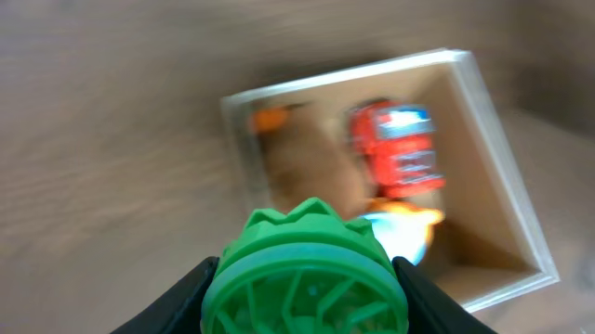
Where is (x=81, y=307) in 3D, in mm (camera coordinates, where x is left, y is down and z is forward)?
(192, 123, 263)

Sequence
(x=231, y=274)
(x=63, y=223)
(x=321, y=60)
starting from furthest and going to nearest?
(x=321, y=60) > (x=63, y=223) > (x=231, y=274)

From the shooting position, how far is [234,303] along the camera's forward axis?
71mm

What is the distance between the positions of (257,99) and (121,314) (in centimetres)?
22.4

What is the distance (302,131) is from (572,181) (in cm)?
31.8

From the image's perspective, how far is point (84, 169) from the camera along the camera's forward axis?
288 mm

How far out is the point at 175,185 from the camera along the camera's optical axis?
29.5 centimetres

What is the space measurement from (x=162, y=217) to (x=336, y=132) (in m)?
0.19

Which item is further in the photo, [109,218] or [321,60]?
[321,60]

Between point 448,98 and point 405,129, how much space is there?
41mm

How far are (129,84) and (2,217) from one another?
16.6 centimetres

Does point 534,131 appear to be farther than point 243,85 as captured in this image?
Yes

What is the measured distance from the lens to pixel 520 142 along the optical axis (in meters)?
0.35

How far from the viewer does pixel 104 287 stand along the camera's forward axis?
0.27 metres

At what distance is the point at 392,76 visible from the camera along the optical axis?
25.5 centimetres

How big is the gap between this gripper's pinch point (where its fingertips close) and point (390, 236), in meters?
0.18

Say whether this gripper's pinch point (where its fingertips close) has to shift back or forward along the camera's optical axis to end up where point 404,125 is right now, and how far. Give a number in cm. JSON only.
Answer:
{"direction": "forward", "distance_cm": 16.2}

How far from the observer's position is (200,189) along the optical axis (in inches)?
11.68

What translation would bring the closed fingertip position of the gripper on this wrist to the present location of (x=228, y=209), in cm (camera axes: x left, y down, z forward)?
(6.9, 0.7, 20.0)

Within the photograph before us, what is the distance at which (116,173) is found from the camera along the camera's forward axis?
11.45 inches

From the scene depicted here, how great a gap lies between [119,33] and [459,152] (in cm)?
36.3

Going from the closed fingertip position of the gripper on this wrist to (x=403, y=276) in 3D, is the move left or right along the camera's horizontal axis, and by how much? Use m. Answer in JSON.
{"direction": "right", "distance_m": 0.029}

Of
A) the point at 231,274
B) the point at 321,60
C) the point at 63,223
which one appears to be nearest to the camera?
the point at 231,274

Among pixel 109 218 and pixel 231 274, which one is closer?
pixel 231 274

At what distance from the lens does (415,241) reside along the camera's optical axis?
25.7cm

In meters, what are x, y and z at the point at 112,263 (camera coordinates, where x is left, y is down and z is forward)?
(0.172, 0.087, 0.273)

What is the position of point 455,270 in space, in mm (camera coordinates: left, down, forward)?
(-151, 100, 292)
